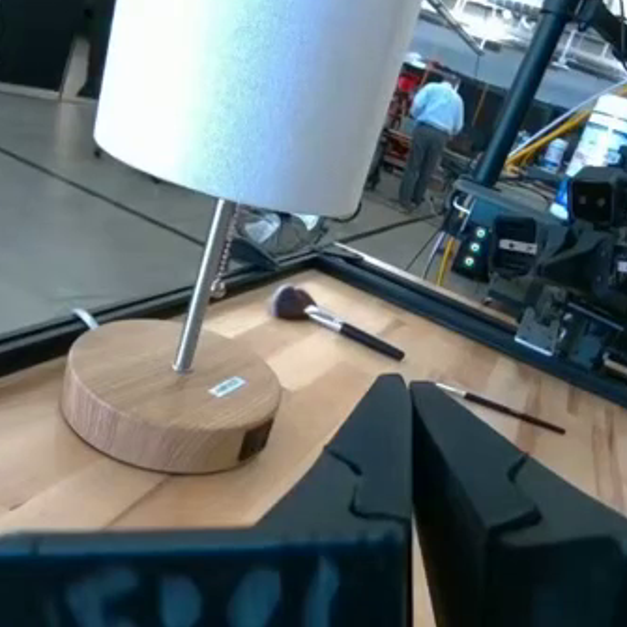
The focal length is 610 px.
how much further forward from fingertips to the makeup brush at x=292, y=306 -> 13.1 in more.
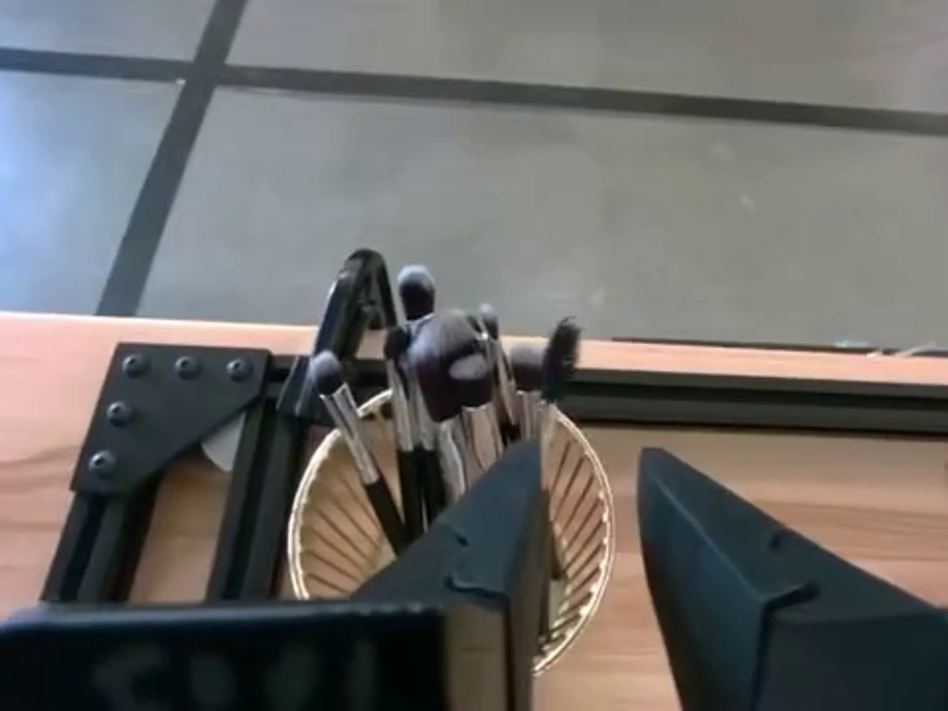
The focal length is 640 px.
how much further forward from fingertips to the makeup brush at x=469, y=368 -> 1.6 in more.
